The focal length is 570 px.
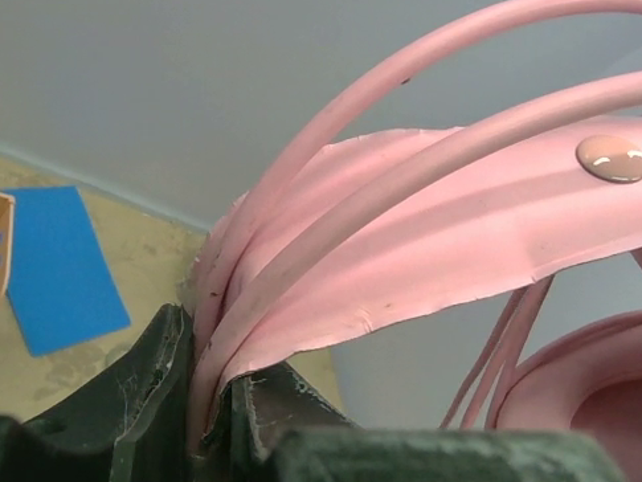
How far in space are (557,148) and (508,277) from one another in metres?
0.030

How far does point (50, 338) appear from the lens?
66.6cm

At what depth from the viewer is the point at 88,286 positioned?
2.440 ft

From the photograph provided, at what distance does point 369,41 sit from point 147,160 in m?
0.372

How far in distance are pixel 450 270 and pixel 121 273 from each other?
2.563 feet

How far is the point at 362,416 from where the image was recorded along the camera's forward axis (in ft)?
3.410

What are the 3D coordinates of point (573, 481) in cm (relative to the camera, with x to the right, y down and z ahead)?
(1.4, 1.3, 3.4)

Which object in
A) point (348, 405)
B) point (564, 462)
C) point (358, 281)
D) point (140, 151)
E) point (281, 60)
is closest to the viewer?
point (564, 462)

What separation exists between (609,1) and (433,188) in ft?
0.156

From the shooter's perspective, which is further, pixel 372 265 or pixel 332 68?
pixel 332 68

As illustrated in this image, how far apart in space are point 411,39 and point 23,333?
0.634m

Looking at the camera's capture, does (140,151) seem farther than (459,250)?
Yes

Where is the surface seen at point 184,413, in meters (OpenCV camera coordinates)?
(-0.025, 0.031, 0.101)

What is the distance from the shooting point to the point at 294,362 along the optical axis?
3.317 feet

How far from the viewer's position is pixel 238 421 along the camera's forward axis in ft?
0.262

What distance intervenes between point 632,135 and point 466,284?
0.042 meters

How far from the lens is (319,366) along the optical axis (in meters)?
1.064

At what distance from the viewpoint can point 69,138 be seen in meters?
0.779

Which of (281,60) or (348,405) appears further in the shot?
(348,405)

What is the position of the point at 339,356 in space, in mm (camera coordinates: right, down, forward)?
(32, 221, 1114)

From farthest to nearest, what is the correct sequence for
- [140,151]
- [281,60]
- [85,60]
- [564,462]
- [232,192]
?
[232,192] > [140,151] > [281,60] > [85,60] > [564,462]

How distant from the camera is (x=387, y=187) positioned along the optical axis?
9.2cm

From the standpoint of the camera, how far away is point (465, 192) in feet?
0.340
